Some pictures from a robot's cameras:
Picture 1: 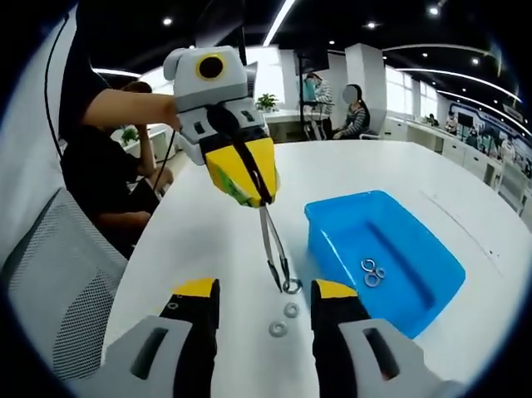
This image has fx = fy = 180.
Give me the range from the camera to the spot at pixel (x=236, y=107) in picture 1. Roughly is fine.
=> 156 mm.
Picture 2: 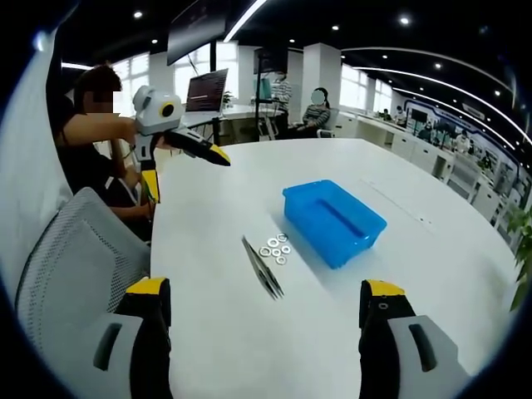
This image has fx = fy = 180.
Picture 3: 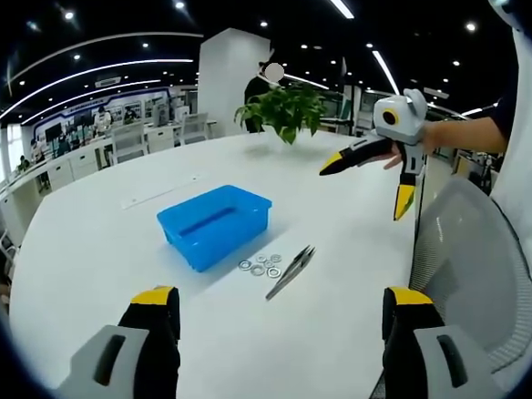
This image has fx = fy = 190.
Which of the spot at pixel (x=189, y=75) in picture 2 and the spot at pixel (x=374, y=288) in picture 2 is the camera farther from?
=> The spot at pixel (x=189, y=75) in picture 2, it's more distant.
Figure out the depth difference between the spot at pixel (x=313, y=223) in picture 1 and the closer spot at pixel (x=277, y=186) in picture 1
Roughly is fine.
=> Roughly 66 mm.
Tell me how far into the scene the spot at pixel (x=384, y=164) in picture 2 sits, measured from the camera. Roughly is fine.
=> Roughly 652 mm from the viewpoint.
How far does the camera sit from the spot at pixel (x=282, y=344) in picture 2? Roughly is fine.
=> Approximately 150 mm.
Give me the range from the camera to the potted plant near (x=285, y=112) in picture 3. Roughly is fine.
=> Roughly 740 mm from the viewpoint.
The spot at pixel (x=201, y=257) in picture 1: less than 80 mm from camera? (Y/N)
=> N.
